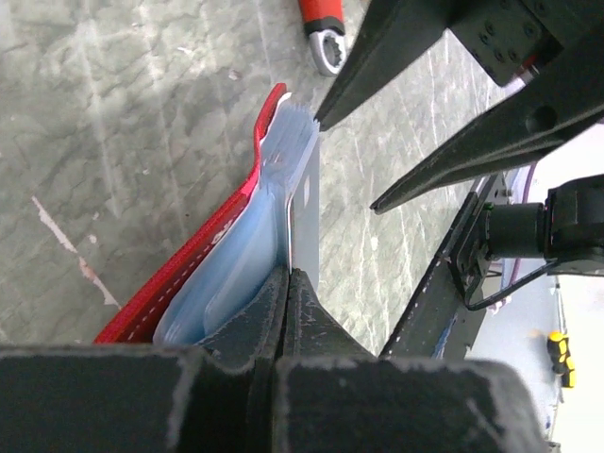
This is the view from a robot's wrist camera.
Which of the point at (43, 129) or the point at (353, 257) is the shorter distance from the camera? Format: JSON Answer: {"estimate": "point at (43, 129)"}
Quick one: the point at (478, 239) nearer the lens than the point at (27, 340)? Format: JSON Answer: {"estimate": false}
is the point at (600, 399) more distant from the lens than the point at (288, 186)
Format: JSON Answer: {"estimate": true}
